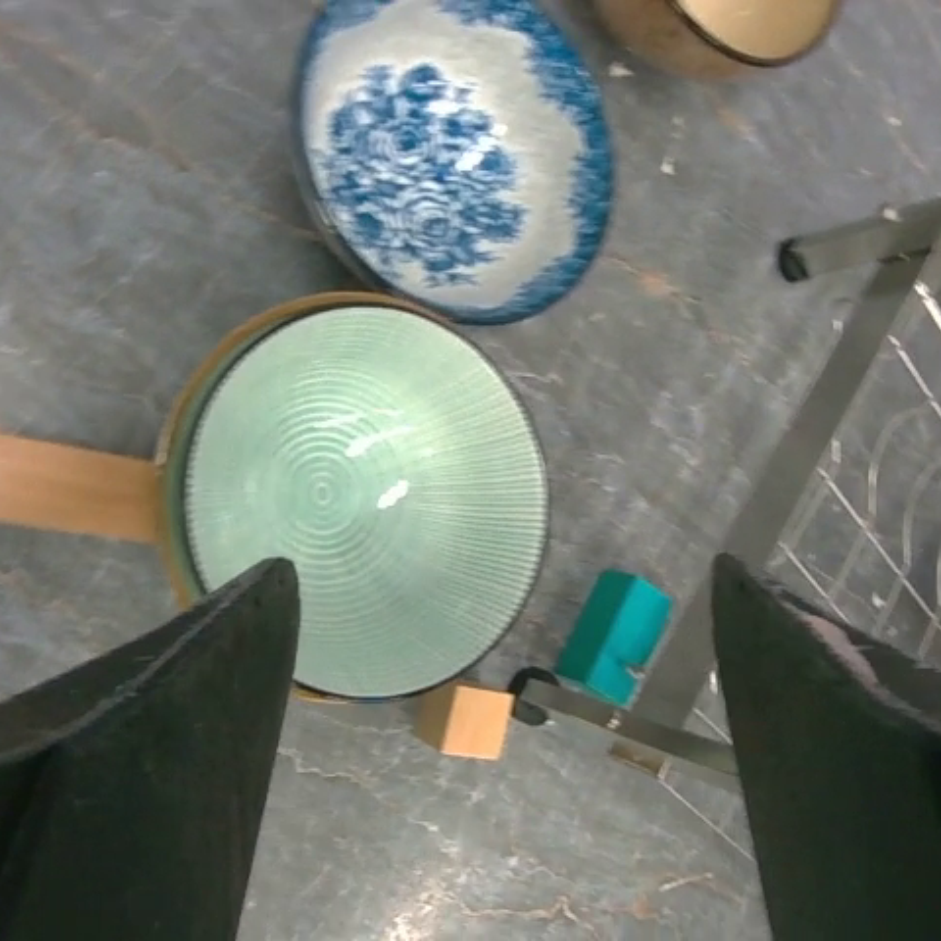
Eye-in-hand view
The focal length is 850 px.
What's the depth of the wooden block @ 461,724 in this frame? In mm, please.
I'd estimate 309 mm.

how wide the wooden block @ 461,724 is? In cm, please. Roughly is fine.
Around 3 cm across.

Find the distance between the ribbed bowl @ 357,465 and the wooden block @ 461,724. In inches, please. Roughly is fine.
Estimated: 4 in.

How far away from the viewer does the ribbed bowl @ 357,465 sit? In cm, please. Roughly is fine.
Roughly 28 cm from the viewpoint.

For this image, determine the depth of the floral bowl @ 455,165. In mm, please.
I'd say 323 mm.

